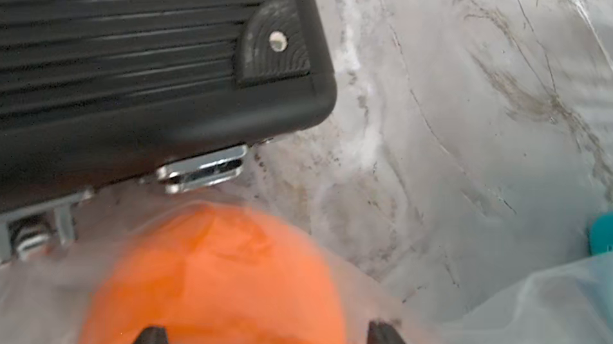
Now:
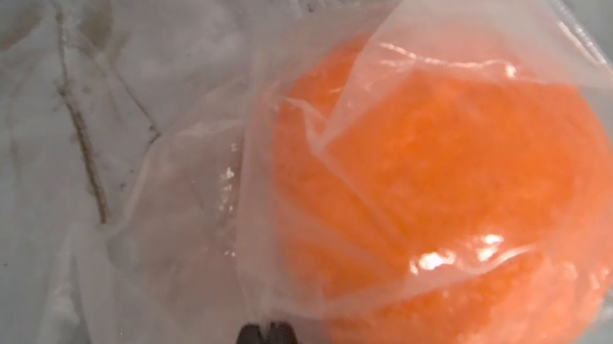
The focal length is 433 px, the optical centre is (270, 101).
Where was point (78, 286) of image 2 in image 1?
out of view
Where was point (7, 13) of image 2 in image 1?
out of view
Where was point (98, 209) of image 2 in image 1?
out of view
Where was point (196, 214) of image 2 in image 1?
out of view
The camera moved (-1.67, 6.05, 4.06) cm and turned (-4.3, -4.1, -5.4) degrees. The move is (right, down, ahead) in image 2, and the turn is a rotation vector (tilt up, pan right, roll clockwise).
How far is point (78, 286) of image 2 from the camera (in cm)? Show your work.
In image 1: out of view, so can't triangulate
Depth ≈ 11.0 cm
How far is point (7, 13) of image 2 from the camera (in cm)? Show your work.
In image 1: out of view, so can't triangulate
Depth ≈ 11.0 cm
